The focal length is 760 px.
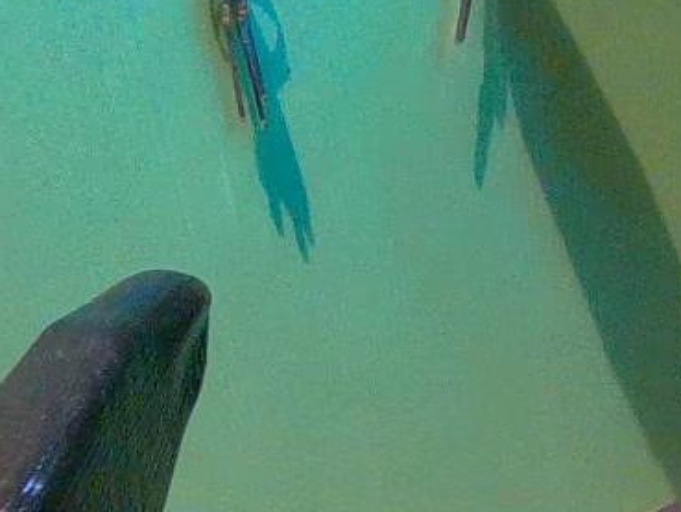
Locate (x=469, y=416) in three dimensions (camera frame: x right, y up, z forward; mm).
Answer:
(48, -60, 279)

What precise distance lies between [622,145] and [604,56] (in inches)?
1.28

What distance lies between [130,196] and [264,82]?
0.051 meters

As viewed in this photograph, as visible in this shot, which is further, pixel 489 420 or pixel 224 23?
pixel 489 420

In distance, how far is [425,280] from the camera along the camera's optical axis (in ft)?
0.839

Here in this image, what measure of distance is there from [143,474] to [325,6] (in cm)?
16.9

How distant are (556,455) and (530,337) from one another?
0.057m

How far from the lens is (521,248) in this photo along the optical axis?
0.261m

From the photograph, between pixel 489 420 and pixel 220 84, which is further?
pixel 489 420

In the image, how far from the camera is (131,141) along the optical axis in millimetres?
217

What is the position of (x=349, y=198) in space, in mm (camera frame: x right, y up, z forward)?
(3, 18, 240)

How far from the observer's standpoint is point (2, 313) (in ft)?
0.735

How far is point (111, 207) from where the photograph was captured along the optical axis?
22.2cm

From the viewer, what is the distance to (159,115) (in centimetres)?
21.7

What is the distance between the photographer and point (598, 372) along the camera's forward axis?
0.945 feet

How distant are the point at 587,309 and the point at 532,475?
7.3 centimetres

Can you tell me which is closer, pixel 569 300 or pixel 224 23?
pixel 224 23

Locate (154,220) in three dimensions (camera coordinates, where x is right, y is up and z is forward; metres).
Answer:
(-0.055, 0.010, 0.226)

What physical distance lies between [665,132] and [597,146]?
0.027 meters

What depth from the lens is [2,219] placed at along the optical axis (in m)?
0.215

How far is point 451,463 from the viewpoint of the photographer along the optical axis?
11.20 inches
